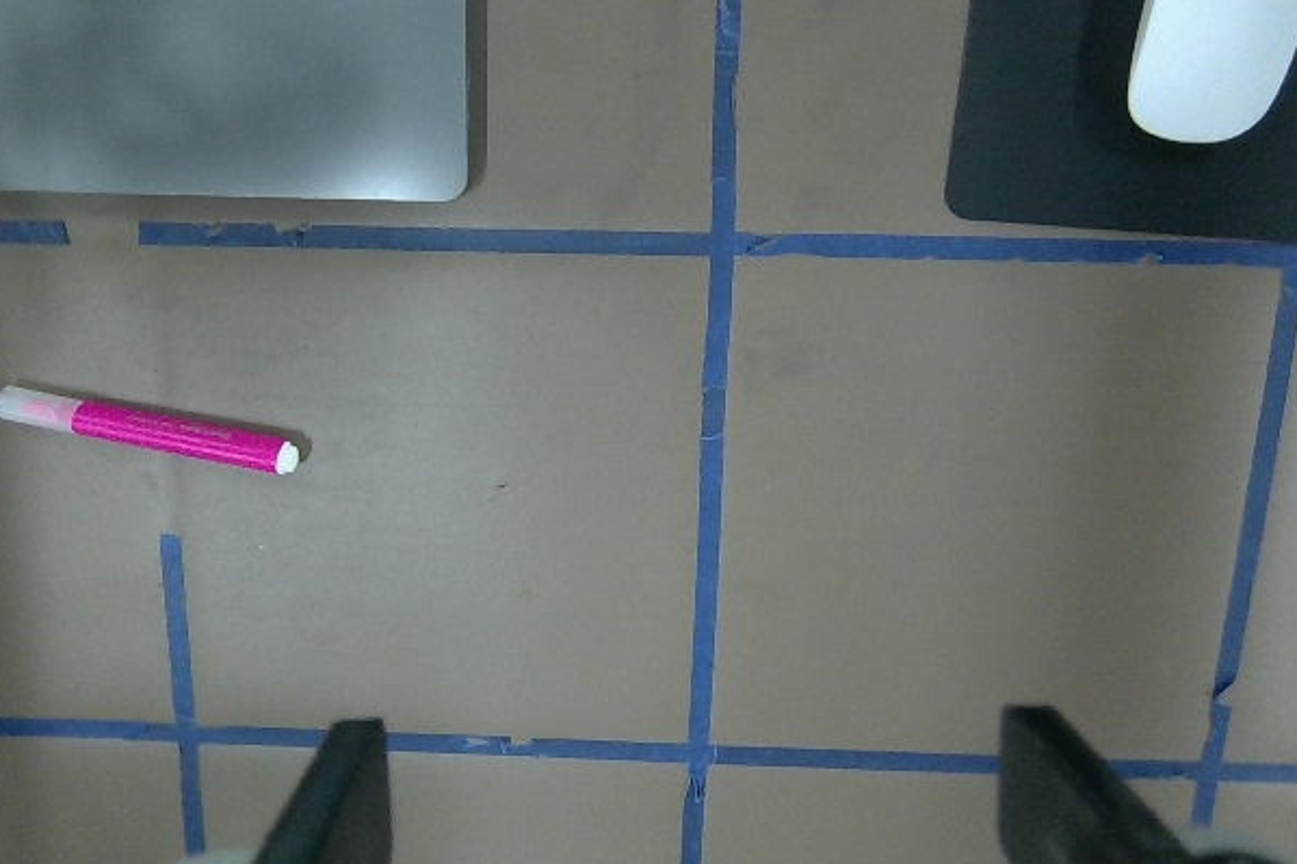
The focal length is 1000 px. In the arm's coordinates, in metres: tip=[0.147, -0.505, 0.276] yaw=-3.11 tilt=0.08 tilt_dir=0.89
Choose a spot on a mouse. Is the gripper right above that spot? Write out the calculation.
Mouse: at (1222, 9)
Going straight down, the gripper lands at: (675, 407)
Gap right in the picture: about 0.207 m
Gap up in the picture: about 0.158 m
Picture right, in the arm's axes = (cos(yaw), sin(yaw)) = (cos(-3.11), sin(-3.11)) = (-1.000, -0.032)
Picture up, in the arm's axes = (-sin(yaw), cos(yaw)) = (0.032, -1.000)
Move = gap right * picture right + gap up * picture up = 0.207 * (-1.000, -0.032) + 0.158 * (0.032, -1.000) = (-0.202, -0.165) m
New position = tip + move = (0.147, -0.505) + (-0.202, -0.165) = (-0.055, -0.670) m
Length of the move = sqrt((-0.202)^2 + (-0.165)^2) = 0.261 m
Lined up (within 0.02 m)? 0.261 >= 0.02, so no
